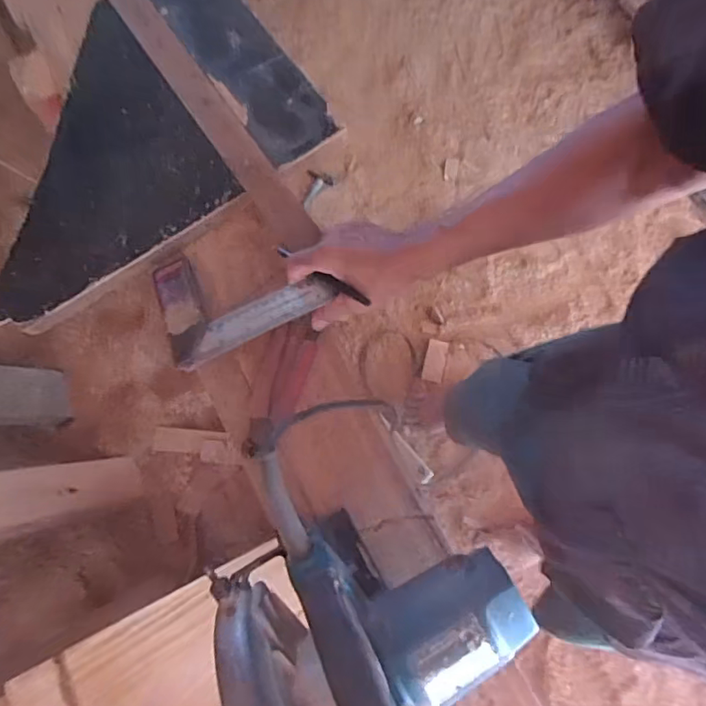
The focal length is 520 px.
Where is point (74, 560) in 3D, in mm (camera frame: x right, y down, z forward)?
(-556, 413, 1106)

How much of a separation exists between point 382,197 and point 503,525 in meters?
0.878

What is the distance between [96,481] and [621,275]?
1.274m

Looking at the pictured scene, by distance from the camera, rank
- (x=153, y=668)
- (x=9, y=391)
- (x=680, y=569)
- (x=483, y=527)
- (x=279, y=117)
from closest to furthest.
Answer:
(x=680, y=569)
(x=279, y=117)
(x=153, y=668)
(x=9, y=391)
(x=483, y=527)

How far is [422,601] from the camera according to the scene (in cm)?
41.4

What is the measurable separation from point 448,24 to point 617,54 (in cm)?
48.8

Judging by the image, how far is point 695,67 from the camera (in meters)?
0.258

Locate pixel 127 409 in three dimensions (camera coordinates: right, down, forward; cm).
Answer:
(-48.6, 11.8, 116.3)

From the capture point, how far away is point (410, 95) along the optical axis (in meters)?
1.377

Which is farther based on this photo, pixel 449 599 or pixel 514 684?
pixel 514 684

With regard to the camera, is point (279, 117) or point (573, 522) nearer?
point (573, 522)

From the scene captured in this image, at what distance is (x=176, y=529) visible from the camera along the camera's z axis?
3.673ft

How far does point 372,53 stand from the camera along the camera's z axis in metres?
1.422

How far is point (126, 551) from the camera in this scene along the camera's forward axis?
1.088 m

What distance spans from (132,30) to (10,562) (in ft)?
3.379

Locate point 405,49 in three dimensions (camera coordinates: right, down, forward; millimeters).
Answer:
(150, -868, 1411)

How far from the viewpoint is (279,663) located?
401 mm

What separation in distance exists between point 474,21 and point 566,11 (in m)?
0.276

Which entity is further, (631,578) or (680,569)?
(631,578)

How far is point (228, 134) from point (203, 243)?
12.3 cm

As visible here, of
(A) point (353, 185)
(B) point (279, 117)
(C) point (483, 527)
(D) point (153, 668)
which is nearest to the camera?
(B) point (279, 117)

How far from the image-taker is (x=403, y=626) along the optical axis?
0.407 meters

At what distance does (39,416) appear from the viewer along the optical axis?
3.556 ft
